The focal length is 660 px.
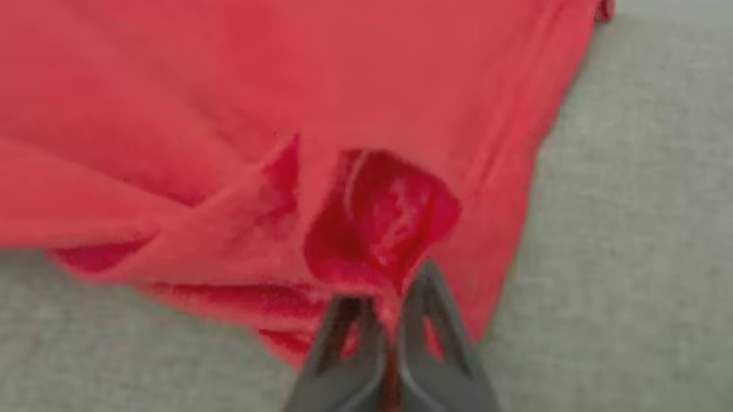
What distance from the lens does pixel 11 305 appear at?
15.1 centimetres

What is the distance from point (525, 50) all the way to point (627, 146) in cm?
4.5

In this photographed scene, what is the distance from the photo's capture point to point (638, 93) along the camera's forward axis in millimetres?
182

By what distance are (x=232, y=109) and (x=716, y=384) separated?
14.2 centimetres

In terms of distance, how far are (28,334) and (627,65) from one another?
17.1cm

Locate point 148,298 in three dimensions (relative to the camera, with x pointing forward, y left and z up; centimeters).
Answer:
(14.9, 4.9, -2.1)

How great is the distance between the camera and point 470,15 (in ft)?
0.678

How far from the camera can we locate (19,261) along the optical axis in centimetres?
15.9

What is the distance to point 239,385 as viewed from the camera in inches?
5.25

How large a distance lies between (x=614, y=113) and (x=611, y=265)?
0.052m

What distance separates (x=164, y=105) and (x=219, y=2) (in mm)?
56

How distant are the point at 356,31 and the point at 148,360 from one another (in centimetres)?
12.0

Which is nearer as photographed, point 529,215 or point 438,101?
point 529,215

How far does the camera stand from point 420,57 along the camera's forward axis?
196 millimetres

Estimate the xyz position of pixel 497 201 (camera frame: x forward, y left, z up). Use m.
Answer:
(0.156, -0.031, 0.001)

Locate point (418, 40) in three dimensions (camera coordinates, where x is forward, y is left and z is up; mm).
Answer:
(202, -16, 50)

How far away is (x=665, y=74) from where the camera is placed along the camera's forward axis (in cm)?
18.7

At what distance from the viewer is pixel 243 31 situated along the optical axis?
0.713 ft

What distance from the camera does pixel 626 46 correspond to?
0.198 m
